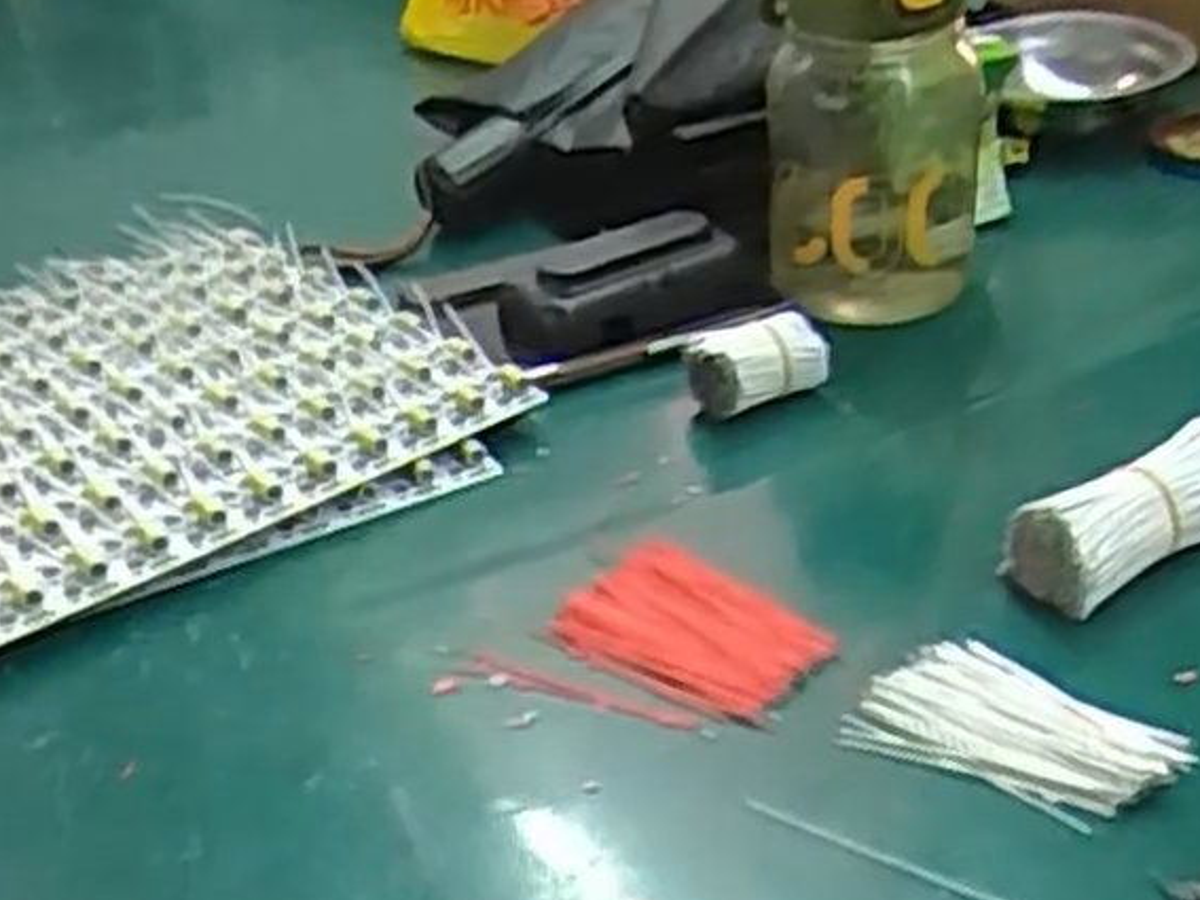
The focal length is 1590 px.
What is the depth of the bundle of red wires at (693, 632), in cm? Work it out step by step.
Endpoints: (588, 582), (791, 693)
Real span ≈ 7.3 cm
Span in pixels = √((791 - 588)² + (693 - 582)²) = 231 px
Depth = focal length × real span / span in pixels = 1590 × 7.3 / 231 = 50.2 cm
